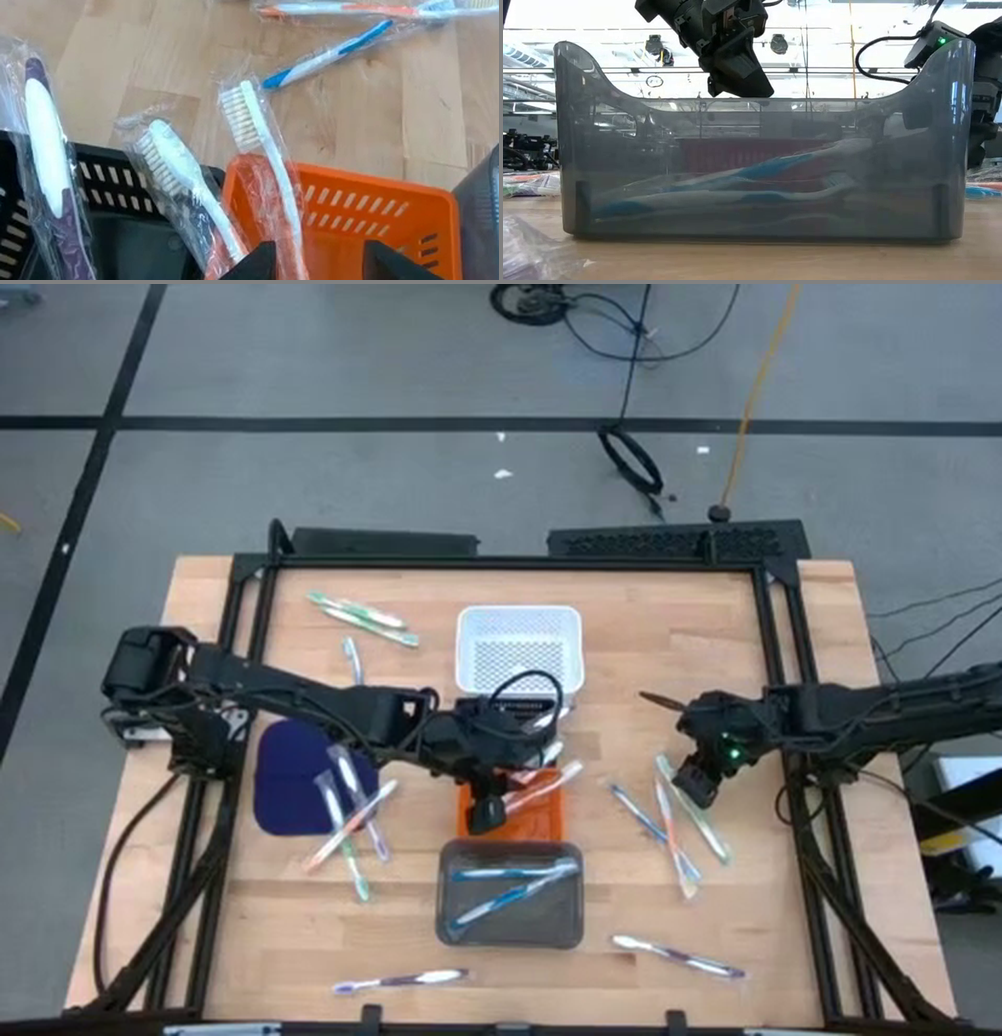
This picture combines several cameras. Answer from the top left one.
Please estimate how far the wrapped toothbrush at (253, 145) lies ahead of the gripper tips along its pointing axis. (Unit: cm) Roughly 7.2 cm.
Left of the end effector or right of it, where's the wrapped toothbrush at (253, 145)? Left.
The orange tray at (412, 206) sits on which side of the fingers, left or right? Right.
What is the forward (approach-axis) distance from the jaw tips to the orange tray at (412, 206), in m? Roughly 0.087 m.
